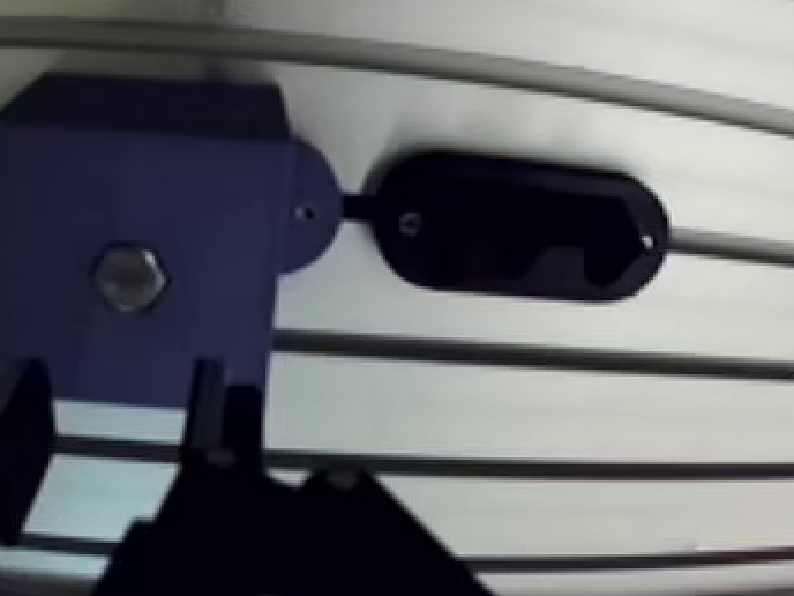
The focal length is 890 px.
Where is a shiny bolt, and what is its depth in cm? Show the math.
Pixel: (130, 273)
Edge pixels: (93, 278), (167, 278)
Apparent size = 167 - 93 = 74 px
True size ≈ 1.8 cm
Distance = focal length * true size / apparent size = 890 * 1.8 / 74 = 21.6 cm
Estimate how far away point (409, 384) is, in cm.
31.6
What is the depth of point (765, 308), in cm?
30.9
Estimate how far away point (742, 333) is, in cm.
31.3
